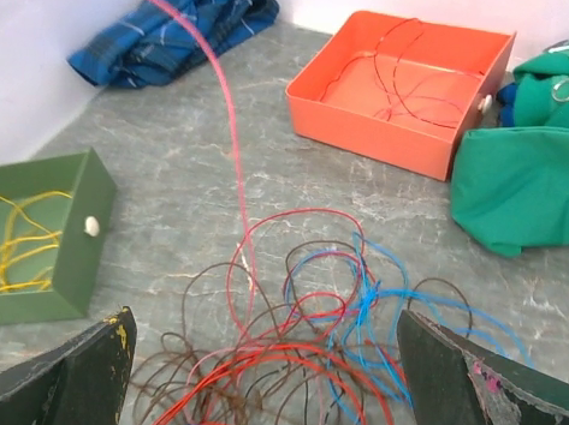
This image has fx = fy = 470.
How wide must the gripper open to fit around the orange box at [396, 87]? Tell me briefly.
About 20.5 cm across.
